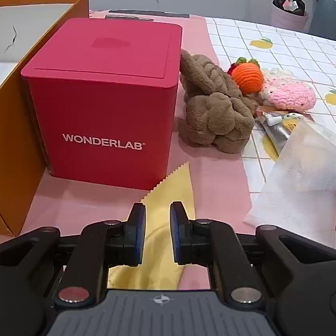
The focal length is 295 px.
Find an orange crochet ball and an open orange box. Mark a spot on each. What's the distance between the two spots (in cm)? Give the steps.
Orange crochet ball: pixel (247, 75), depth ≈ 33.8 cm
Open orange box: pixel (2, 144), depth ≈ 18.6 cm
Gap across the image ≈ 23.0 cm
Depth gap = 33.8 − 18.6 = 15.2 cm
Straight-line distance = √(gap across the image² + depth gap²) = √(23.0² + 15.2²) = 27.6 cm
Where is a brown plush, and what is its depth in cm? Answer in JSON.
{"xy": [215, 109], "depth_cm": 27.5}
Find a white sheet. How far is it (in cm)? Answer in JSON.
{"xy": [296, 183], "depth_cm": 27.0}
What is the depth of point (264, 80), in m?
0.36
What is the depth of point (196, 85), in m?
0.30
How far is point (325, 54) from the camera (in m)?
0.54
